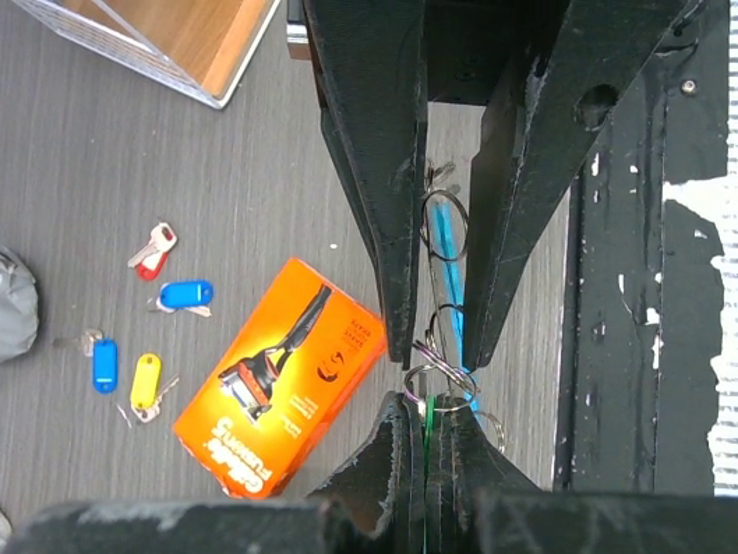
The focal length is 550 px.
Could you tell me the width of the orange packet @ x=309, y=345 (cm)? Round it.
10 cm.
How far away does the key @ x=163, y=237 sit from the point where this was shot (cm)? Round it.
48 cm.
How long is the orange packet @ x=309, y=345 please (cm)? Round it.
18 cm.
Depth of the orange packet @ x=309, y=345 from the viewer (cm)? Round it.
43 cm.
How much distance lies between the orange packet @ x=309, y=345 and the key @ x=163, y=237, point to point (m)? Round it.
0.17 m.
